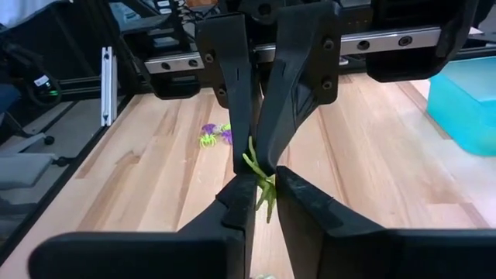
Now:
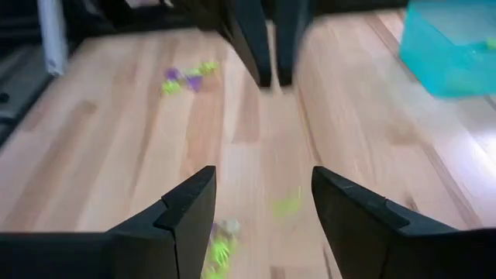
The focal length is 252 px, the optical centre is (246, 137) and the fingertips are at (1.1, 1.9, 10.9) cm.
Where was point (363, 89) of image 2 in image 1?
[394, 145]
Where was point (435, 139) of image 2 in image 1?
[475, 197]
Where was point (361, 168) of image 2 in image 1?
[398, 224]
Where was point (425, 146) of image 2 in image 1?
[465, 204]
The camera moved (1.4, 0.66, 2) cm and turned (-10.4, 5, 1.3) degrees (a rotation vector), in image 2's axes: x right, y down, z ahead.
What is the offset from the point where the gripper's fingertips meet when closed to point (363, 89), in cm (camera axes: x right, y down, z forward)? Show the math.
Match in image 1: (394, 145)
Lens distortion: small
Corrected for the turn = (394, 145) rotated by (10.4, -5, -1.3) degrees = (367, 97)
Disparity in y = 97 - 89 = 8 px, too small to triangulate
Depth by eye: about 32.0 cm
Right of the camera: about 15.0 cm
Down from the camera: about -6.2 cm
Offset = (right, down, depth) - fingertips = (15.0, -6.2, 32.0) - (1.1, 1.9, 10.9) = (13.9, -8.1, 21.1) cm
Between the fingers? no
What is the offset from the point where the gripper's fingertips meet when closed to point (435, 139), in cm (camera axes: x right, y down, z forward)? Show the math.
Match in image 1: (475, 197)
Lens distortion: small
Corrected for the turn = (475, 197) rotated by (10.4, -5, -1.3) degrees = (434, 143)
Disparity in y = 143 - 139 = 4 px, too small to triangulate
Depth by eye: about 26.0 cm
Right of the camera: about 19.8 cm
Down from the camera: about 0.1 cm
Offset = (right, down, depth) - fingertips = (19.8, 0.1, 26.0) - (1.1, 1.9, 10.9) = (18.7, -1.8, 15.1) cm
Between the fingers? no
